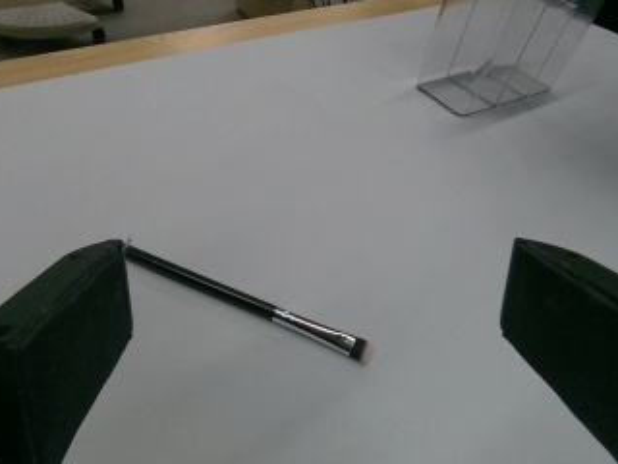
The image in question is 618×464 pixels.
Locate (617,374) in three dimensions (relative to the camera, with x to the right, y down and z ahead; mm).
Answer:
(49, 23, 71)

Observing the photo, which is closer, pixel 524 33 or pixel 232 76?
pixel 524 33

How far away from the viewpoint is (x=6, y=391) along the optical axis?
5.6 centimetres

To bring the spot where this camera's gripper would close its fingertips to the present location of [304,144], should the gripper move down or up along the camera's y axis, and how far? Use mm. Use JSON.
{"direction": "up", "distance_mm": 72}

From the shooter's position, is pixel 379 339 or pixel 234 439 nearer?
pixel 234 439

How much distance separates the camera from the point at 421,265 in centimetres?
24.5

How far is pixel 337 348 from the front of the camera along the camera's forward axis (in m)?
0.20

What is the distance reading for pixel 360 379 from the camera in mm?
193

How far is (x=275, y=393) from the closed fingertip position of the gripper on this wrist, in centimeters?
9.5

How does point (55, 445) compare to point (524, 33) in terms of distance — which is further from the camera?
point (524, 33)

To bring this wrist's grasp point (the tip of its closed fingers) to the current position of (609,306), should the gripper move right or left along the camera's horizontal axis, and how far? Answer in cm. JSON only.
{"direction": "right", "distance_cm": 4.9}

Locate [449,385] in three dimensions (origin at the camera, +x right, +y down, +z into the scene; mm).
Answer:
(63, 70, 197)

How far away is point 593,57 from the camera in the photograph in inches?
18.90

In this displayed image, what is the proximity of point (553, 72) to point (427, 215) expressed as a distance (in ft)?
0.74

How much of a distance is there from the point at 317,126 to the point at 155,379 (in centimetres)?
22.3

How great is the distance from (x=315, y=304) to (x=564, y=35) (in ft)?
1.04

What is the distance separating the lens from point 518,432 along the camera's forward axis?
0.19m

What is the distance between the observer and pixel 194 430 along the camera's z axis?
6.60 inches

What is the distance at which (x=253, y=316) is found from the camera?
0.21m

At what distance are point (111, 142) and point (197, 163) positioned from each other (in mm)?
67

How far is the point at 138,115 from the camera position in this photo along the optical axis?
312 mm

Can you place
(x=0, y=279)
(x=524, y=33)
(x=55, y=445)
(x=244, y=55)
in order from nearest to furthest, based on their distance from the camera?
(x=55, y=445), (x=0, y=279), (x=524, y=33), (x=244, y=55)

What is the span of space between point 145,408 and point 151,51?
0.38 m

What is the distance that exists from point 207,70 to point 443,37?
0.20m

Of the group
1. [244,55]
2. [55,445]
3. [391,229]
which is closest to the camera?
[55,445]

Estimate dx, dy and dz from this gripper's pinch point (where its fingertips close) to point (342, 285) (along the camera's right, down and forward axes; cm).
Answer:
(1.8, 2.1, 11.4)

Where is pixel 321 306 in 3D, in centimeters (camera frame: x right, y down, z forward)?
(0.6, 3.8, 21.7)
